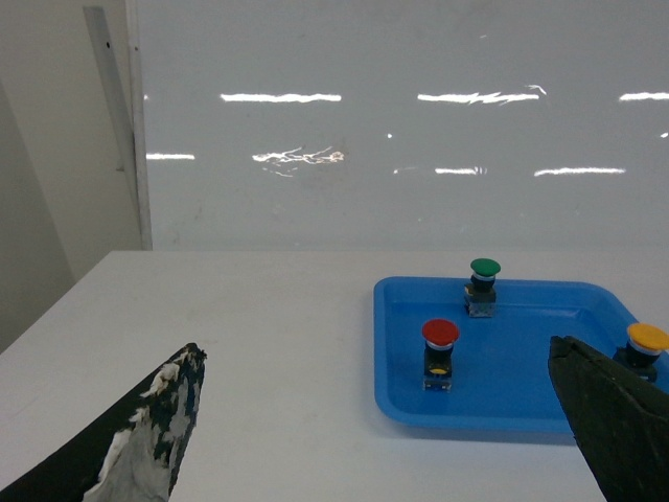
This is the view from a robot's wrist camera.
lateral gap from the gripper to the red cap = Right 8.7 centimetres.
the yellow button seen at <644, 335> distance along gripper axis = 24.7 centimetres.
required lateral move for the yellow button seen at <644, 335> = Right.
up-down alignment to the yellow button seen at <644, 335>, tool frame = Down 21.1 centimetres.
